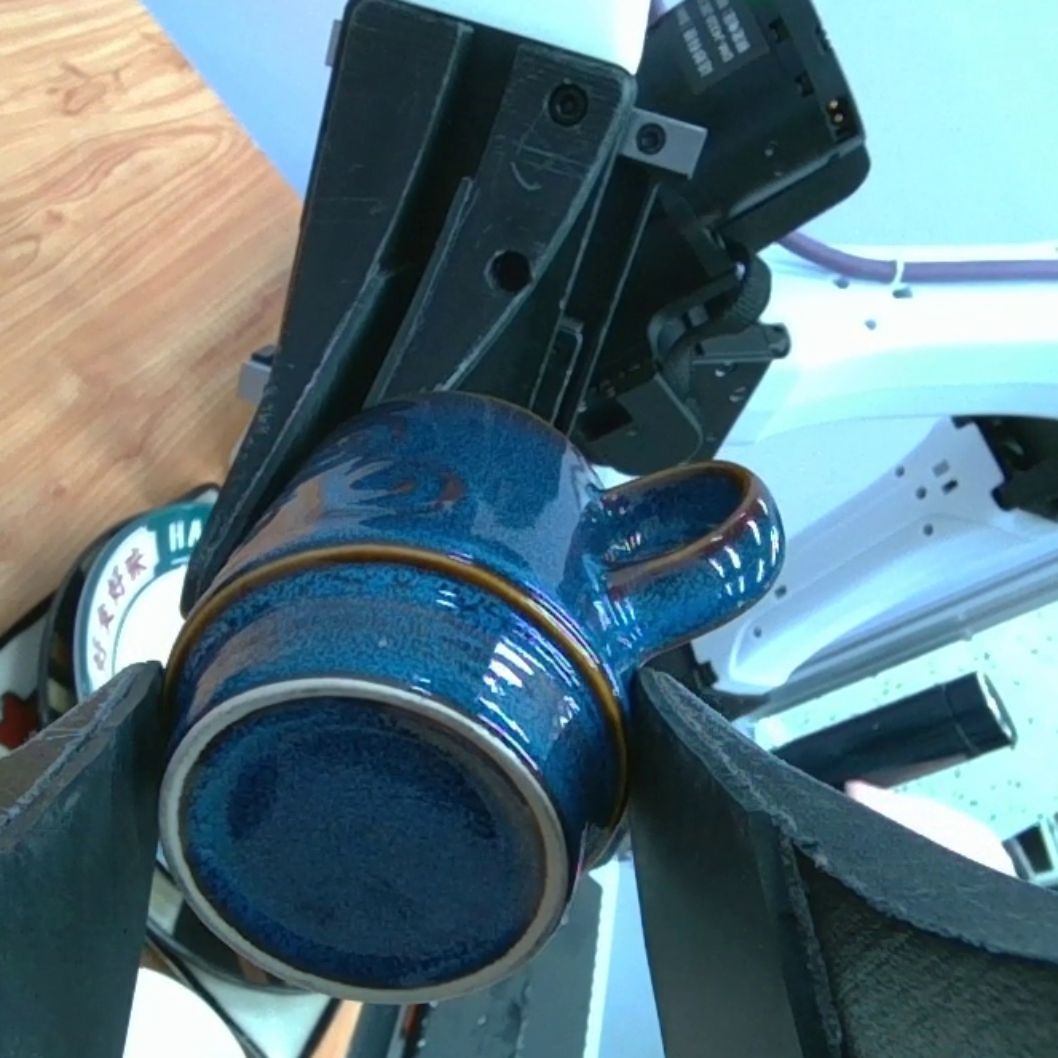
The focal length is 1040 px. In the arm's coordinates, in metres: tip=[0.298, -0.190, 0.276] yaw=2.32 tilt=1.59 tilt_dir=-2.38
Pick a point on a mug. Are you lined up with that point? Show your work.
Mug: pixel (401, 656)
Where the gripper would land if it went straight down: (400, 700)
Error right in the image ≈ -0.022 m
Error up in the image ≈ -0.016 m (as if seen from straight overhead; perspective puts the point's pixel above the landing spot)
Image right, in the arm's axes = (cos(yaw), sin(yaw)) = (cos(2.32), sin(2.32)) = (-0.681, 0.732)
Image up, in the arm's axes = (-sin(yaw), cos(yaw)) = (-0.732, -0.681)
Move = error right × image right + error up × image up = -0.022 × (-0.681, 0.732) + (-0.016) × (-0.732, -0.681) = (0.027, -0.005) m
Target = tip + move = (0.298, -0.190) + (0.027, -0.005) = (0.325, -0.195) m
Length of the move = √(0.027² + (-0.005)²) = 0.027 m
Lined up (within 0.02 m)? 0.027 ≥ 0.02, so no
